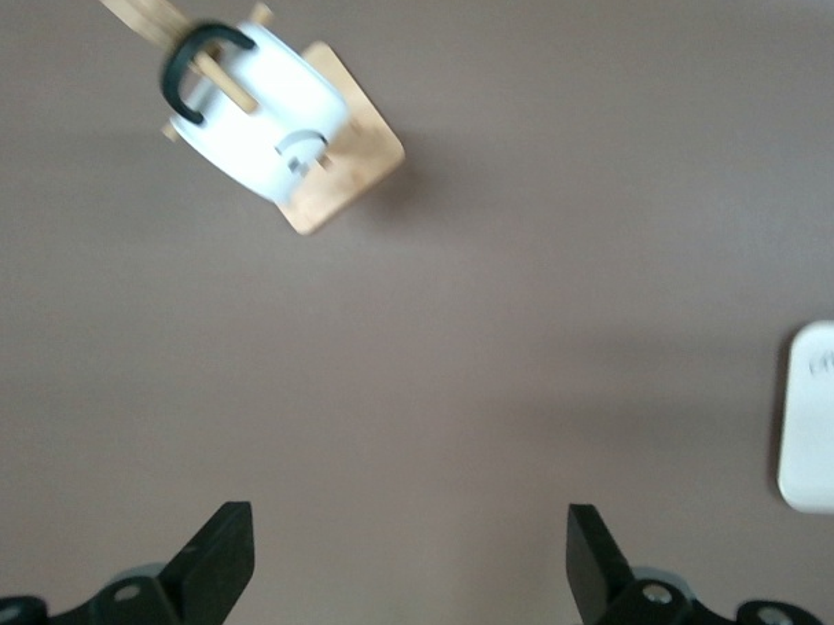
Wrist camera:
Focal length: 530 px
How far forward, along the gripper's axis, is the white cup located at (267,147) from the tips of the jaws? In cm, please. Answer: 20 centimetres along the approach axis.
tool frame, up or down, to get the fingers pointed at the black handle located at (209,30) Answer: The gripper should go up.
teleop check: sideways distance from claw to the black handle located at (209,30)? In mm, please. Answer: Close to 127 millimetres to the left.
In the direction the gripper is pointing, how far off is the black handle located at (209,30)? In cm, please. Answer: Close to 17 centimetres.
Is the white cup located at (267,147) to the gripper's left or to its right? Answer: I'd say left.
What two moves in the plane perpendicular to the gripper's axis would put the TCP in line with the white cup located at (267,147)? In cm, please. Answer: Move 11 centimetres to the left and 17 centimetres up.
